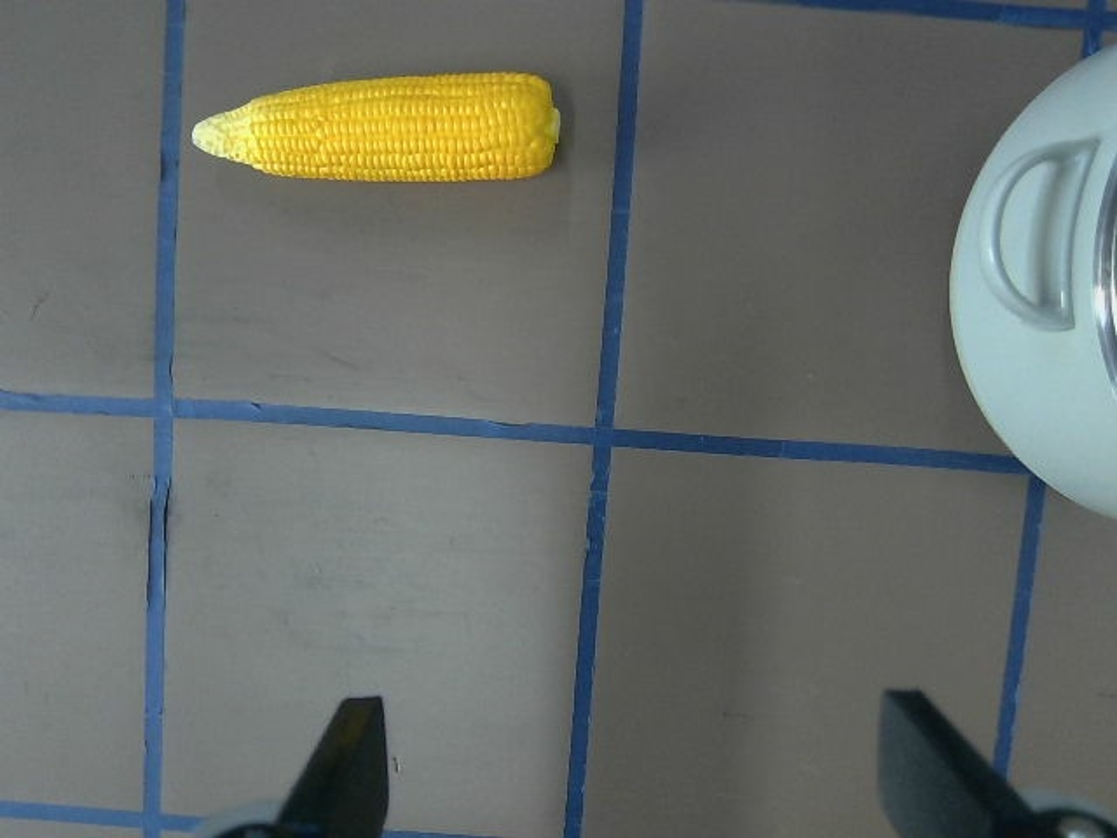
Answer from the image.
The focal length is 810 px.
Query: I need the width of the corn. Roughly is fine.
Result: 5 cm.
Query: distance camera the corn
Roughly is fine.
Result: 38 cm.
Query: Longest side of the corn — how long? Roughly is fine.
Result: 18 cm.
